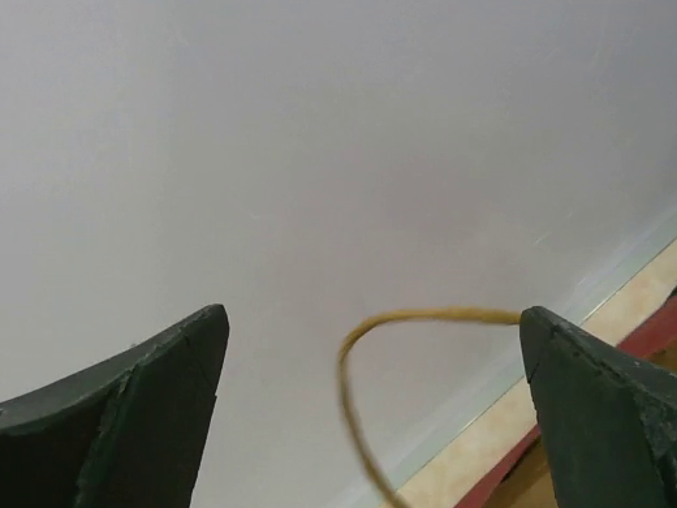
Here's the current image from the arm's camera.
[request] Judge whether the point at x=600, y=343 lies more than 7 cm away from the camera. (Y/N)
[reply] Y
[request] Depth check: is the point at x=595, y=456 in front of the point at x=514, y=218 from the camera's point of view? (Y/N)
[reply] Y
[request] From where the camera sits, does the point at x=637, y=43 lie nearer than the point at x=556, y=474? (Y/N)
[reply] N
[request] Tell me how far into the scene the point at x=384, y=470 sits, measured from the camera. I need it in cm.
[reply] About 55 cm.
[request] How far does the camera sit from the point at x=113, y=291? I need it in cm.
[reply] That's 39 cm.
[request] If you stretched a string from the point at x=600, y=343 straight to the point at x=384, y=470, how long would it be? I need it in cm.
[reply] I'd say 49 cm.
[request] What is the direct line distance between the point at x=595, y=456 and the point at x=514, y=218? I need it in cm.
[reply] ~40 cm
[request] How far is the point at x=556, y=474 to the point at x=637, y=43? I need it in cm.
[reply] Roughly 45 cm in a straight line.
